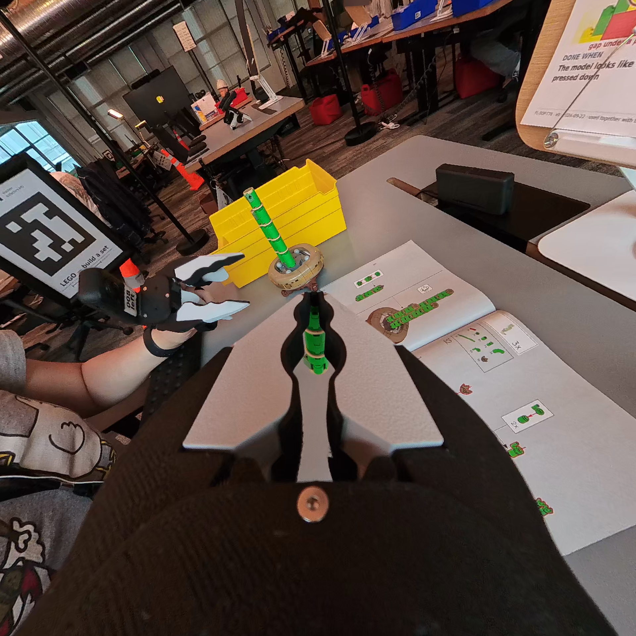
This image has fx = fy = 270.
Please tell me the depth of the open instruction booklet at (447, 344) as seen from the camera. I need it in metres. The camera is 0.302 metres from the open instruction booklet at (447, 344).
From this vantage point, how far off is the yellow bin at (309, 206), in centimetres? The depth is 49.9 centimetres.
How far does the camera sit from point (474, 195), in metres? Maybe 0.424 metres.
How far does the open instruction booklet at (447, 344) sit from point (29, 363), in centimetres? approx 63.4 centimetres
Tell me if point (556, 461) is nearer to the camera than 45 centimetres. yes
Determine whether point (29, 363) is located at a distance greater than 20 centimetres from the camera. yes
